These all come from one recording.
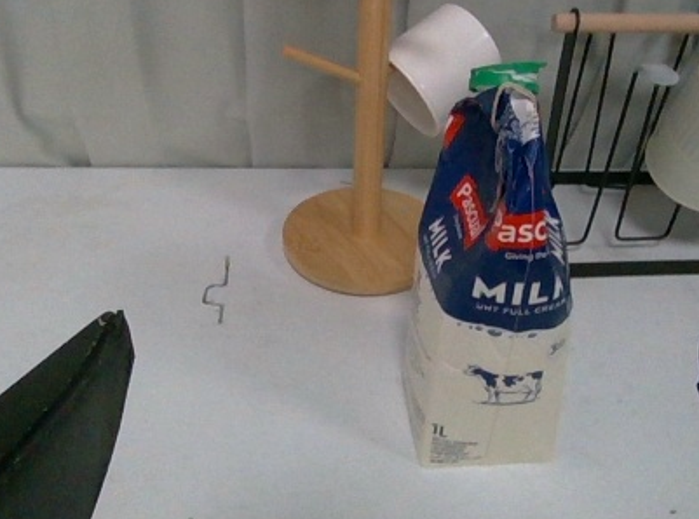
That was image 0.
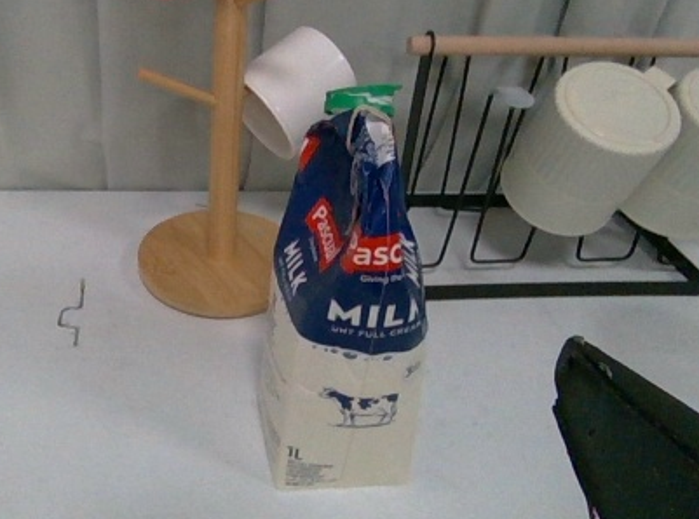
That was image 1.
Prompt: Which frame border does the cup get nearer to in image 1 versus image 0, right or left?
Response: left

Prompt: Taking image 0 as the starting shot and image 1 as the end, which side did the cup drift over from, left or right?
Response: right

